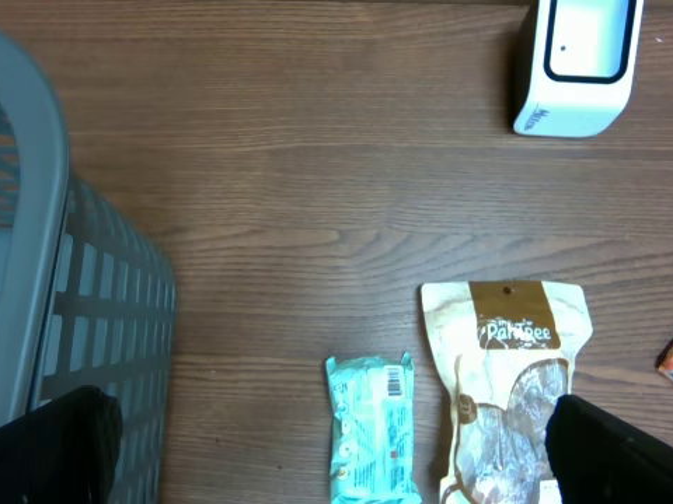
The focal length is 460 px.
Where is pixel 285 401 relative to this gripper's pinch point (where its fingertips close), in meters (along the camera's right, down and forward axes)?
(-0.044, 0.102, 0.318)

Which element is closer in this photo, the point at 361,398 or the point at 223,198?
the point at 361,398

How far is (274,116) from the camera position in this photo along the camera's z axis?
0.463m

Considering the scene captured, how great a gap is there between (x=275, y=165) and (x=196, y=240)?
106mm

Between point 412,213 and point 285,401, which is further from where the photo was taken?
point 412,213

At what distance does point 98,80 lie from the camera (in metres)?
0.471

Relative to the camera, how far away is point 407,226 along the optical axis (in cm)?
44.3

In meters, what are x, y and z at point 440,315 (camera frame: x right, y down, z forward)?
(0.092, 0.056, 0.402)

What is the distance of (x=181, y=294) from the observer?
43.0 cm

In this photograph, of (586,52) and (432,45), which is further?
(432,45)

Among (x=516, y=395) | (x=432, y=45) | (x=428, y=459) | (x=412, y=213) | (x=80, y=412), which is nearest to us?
(x=80, y=412)

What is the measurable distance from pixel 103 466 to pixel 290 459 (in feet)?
1.117

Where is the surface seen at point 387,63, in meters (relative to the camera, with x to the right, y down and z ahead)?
(0.053, -0.196, 0.474)

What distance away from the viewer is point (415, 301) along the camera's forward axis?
0.429m

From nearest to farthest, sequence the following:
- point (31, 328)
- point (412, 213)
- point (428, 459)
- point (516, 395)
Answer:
point (31, 328)
point (516, 395)
point (428, 459)
point (412, 213)

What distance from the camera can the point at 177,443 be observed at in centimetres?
40.6

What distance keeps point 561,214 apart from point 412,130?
16.7 cm

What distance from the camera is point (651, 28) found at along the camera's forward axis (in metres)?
0.482

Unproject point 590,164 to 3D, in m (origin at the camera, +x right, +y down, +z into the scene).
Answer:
(0.253, -0.087, 0.454)

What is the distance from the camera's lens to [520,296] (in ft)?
1.347

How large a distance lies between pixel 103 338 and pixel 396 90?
1.191 ft

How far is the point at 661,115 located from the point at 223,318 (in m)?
0.482

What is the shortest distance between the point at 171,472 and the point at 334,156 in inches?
13.05

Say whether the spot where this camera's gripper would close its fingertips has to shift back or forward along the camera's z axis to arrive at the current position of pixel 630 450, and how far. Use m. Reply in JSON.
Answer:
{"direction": "back", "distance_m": 0.023}

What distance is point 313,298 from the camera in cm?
43.0

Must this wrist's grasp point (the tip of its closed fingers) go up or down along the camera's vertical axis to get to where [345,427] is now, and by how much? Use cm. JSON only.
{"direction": "down", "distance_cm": 11.6}

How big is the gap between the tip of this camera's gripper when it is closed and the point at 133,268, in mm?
235
